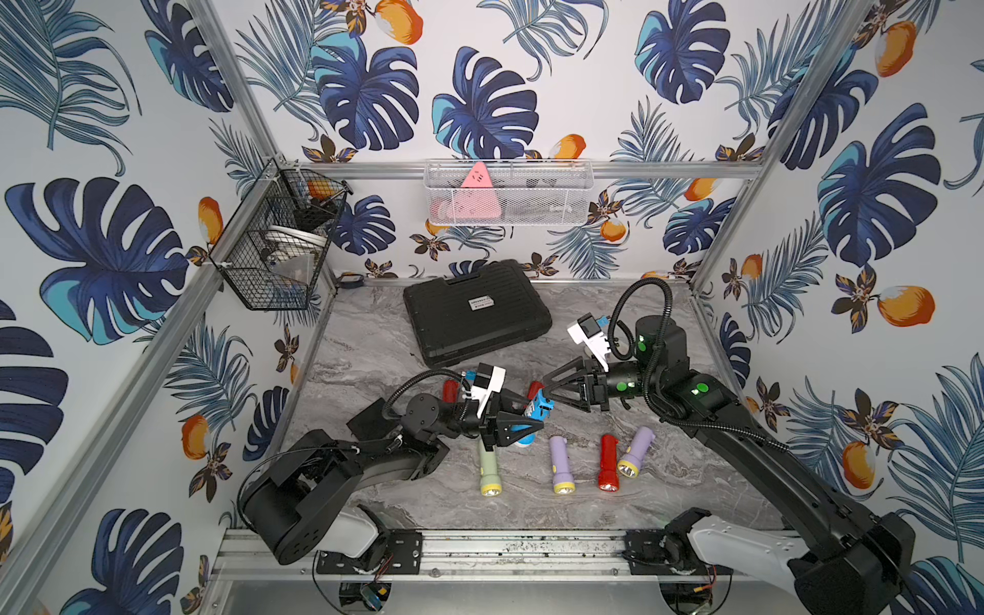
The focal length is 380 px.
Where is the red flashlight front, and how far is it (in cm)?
(609, 480), 82.9 cm
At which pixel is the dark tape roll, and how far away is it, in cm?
(351, 280), 123.8 cm
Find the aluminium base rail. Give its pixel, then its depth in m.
(450, 555), 0.772 m
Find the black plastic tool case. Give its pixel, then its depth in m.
(456, 317), 1.068 m
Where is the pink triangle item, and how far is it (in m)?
(476, 199), 0.912 m
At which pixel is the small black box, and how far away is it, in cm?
(363, 423), 91.3 cm
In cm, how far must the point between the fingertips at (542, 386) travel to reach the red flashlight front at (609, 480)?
33.6
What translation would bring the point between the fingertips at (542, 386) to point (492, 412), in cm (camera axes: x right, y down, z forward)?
-8.6, 4.2, -1.5
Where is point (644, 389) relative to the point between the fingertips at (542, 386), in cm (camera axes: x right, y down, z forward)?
14.1, -0.8, -8.2
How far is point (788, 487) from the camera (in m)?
0.443
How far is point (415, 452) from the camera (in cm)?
62.0
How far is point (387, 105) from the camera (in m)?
0.848
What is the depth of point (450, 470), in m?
0.870
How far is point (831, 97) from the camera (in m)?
0.778
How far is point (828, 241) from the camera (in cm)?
77.5
